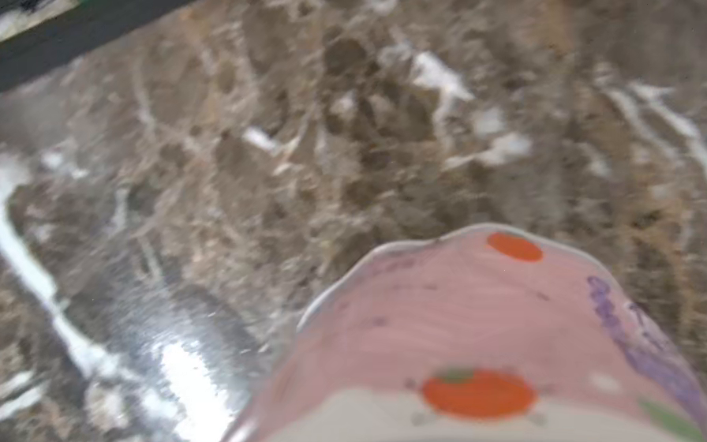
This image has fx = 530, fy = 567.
1. What's the range from the camera to the point at (532, 32)? Report lengths in m. A rough figure will do.
0.16
2. Please report the distance between the lens and the point at (354, 35). Report lengths in m. A rough figure will do.
0.16
3. What's the distance to the point at (616, 97) from the camera position? Report lengths in m. A rough figure will do.
0.16
4. What depth does the camera see the point at (680, 148) at? Report lengths in m. A rough figure will do.
0.16
5. How far away from the viewer does the point at (686, 85) sit? Report lengths in m. A rough figure will do.
0.16
